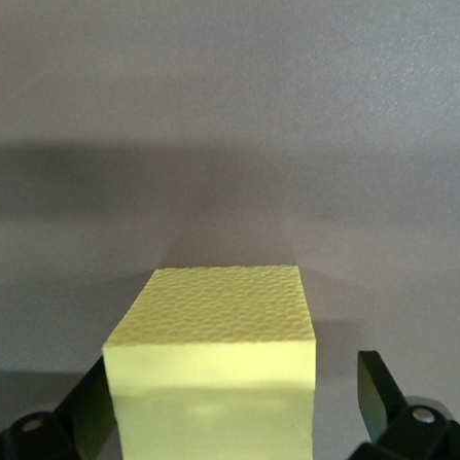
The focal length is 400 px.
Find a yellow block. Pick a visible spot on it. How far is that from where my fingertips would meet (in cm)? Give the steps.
Where the fingertips would meet: pixel (241, 359), depth ~ 16.4 cm
Yellow block: pixel (209, 356), depth ~ 11.0 cm
Ahead = object depth - fingertip depth = 11.0 - 16.4 = -5.4 cm
Right of the fingertips ~ -0.5 cm
Down from the fingertips ~ -2.0 cm
Distance = sqrt(ahead**2 + right**2 + down**2) = sqrt((-5.4)**2 + (-0.5)**2 + (-2.0)**2) = 5.8 cm
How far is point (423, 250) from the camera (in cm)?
16.8
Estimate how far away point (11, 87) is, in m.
0.152
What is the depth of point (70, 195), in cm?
16.1
